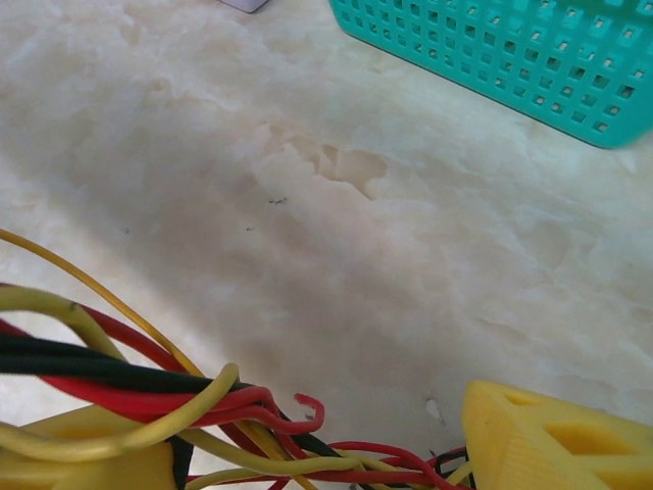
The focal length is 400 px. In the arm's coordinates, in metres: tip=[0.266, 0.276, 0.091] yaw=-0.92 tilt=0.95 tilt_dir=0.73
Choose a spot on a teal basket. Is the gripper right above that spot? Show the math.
Teal basket: at (510, 51)
Spot straight below the gripper: (349, 427)
Gap right in the picture ≈ 0.085 m
Gap up in the picture ≈ 0.161 m
Picture right, in the arm's axes = (cos(yaw), sin(yaw)) = (cos(-0.92), sin(-0.92)) = (0.606, -0.796)
Picture up, in the arm's axes = (-sin(yaw), cos(yaw)) = (0.796, 0.606)
Move = gap right × picture right + gap up × picture up = 0.085 × (0.606, -0.796) + 0.161 × (0.796, 0.606) = (0.180, 0.030) m
Target = tip + move = (0.266, 0.276) + (0.180, 0.030) = (0.446, 0.306) m
Distance to move = √(0.180² + 0.030²) = 0.182 m
Lined up (within 0.02 m)? 0.182 ≥ 0.02, so no
